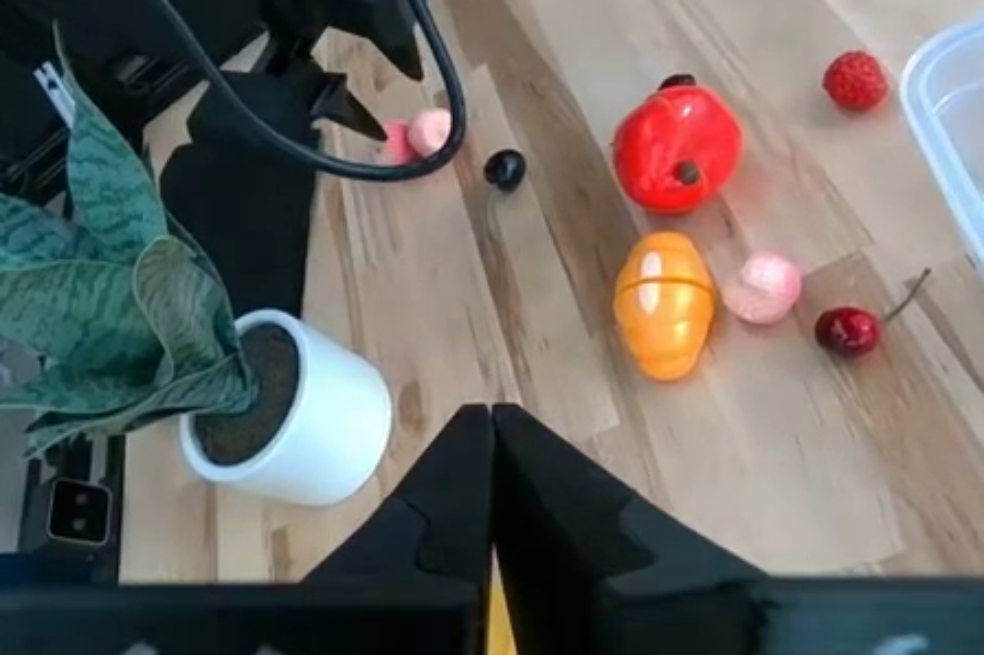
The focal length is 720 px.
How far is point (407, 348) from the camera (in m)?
0.43
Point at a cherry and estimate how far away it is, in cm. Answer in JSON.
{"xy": [846, 328], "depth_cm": 28.6}
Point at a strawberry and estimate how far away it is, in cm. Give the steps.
Location: (855, 78)
Endpoints: (834, 59), (879, 104)
Span in pixels = sqrt((879 - 834)**2 + (104 - 59)**2) = 64 px
Actual span ~ 2.9 cm
Distance from the camera = focal length * actual span / span in pixels = 720 * 2.9 / 64 = 32.6 cm
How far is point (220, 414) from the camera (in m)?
0.39
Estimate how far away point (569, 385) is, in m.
0.36
